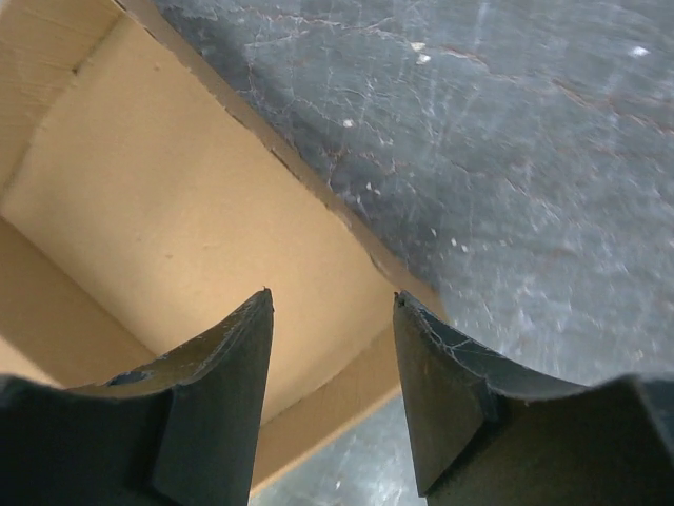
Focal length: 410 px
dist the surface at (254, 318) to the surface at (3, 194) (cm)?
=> ~26.8 centimeters.
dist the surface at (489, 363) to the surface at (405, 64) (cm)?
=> ~18.6 centimeters.
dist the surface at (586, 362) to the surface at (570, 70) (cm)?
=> ~17.5 centimeters.
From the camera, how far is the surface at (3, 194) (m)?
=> ~0.277 meters.
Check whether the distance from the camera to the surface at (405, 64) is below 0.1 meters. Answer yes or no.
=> No.
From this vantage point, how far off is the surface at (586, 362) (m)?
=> ~0.258 meters.
